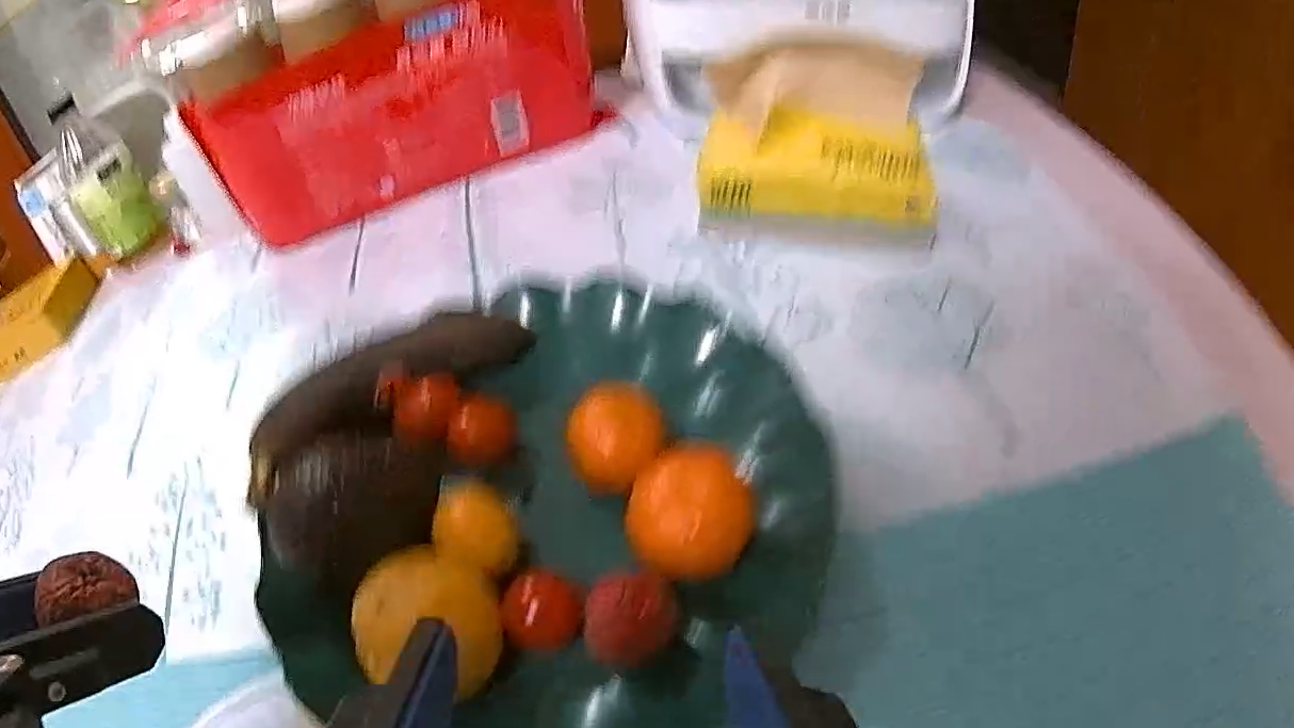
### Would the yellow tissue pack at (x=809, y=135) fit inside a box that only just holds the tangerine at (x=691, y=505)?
No

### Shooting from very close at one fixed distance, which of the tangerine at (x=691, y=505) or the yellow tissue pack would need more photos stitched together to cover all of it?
The yellow tissue pack

